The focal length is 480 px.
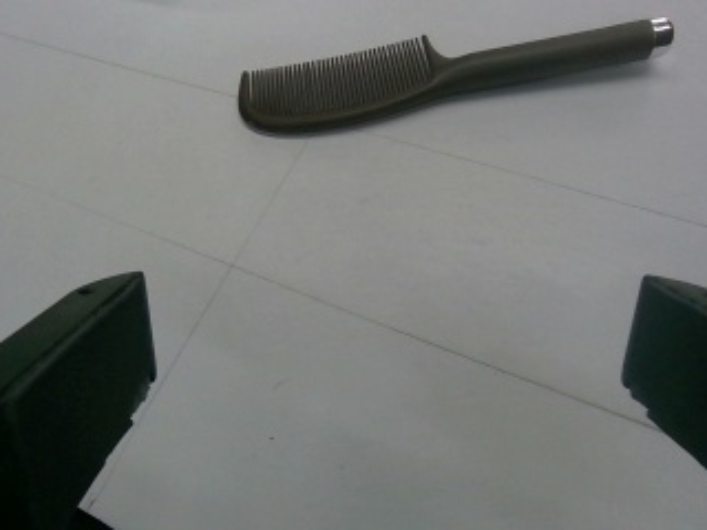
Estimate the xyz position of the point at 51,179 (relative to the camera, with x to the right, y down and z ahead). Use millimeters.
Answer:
(-159, -45, 248)

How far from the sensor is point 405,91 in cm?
24.5

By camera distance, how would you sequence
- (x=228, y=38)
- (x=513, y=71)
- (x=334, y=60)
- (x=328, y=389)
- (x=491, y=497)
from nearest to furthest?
(x=491, y=497), (x=328, y=389), (x=513, y=71), (x=334, y=60), (x=228, y=38)

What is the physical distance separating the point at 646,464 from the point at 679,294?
4.69 inches

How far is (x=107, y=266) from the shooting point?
0.221m

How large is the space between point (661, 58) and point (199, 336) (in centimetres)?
27.0

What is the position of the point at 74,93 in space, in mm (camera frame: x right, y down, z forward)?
(-165, -101, 277)

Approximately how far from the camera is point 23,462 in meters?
0.057

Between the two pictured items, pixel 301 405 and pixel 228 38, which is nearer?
pixel 301 405

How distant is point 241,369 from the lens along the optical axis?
19.5 cm

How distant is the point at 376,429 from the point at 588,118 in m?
0.182

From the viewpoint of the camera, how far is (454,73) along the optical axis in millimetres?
243

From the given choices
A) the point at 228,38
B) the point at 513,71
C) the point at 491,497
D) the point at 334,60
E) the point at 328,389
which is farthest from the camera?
the point at 228,38

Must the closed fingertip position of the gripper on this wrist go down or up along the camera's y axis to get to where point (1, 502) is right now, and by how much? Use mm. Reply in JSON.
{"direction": "down", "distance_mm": 23}

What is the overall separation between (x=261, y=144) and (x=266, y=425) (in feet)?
0.460

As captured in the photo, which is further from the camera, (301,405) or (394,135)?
(394,135)

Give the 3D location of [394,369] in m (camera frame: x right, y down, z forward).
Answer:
(0.016, 0.041, 0.190)

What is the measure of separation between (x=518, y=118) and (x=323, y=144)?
0.099 meters

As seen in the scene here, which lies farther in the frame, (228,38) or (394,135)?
(228,38)

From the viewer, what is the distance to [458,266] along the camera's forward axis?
0.208m

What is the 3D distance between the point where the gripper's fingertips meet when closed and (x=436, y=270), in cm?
10.0

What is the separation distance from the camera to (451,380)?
0.612ft

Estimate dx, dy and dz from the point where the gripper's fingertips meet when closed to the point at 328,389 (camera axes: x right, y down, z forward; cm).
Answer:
(-1.6, 4.3, 7.6)

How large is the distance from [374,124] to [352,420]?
0.147 m

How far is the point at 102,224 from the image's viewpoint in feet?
0.764

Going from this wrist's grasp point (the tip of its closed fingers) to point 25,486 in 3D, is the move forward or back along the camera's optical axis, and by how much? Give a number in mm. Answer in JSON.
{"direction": "back", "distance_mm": 55}

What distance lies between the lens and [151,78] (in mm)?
277
